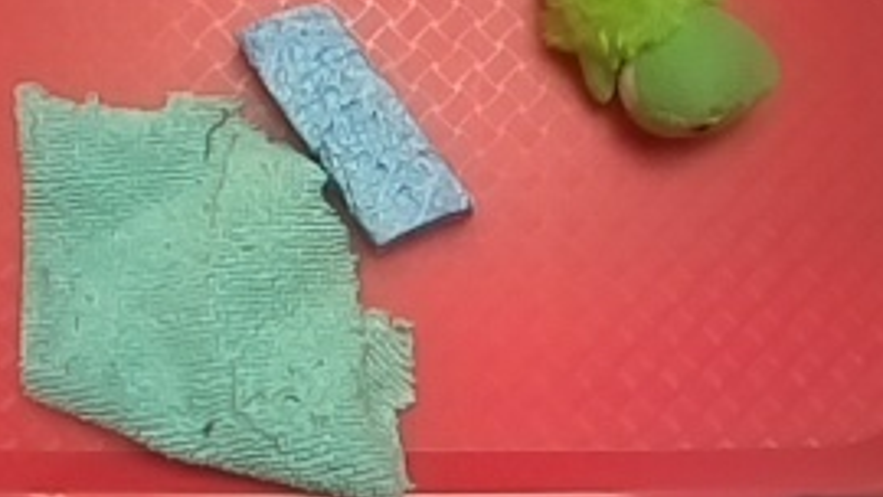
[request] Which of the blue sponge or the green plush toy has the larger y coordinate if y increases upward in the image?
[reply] the green plush toy
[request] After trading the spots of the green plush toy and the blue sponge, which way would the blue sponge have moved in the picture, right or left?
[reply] right
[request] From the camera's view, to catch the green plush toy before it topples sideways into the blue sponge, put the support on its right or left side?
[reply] left
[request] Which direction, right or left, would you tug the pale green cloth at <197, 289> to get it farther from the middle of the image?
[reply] left
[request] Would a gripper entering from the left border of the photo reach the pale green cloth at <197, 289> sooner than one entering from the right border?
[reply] yes
